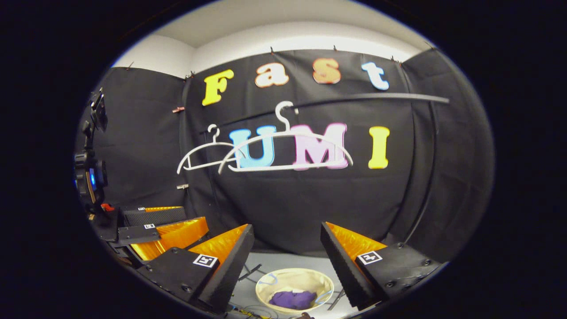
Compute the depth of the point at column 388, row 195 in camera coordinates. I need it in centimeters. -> 86.3 cm
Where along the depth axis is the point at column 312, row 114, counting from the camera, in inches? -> 32.4 in
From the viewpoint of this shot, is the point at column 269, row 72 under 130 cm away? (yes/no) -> Yes
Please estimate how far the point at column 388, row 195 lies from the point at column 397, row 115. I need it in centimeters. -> 69.4 cm
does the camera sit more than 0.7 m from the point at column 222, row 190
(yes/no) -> Yes
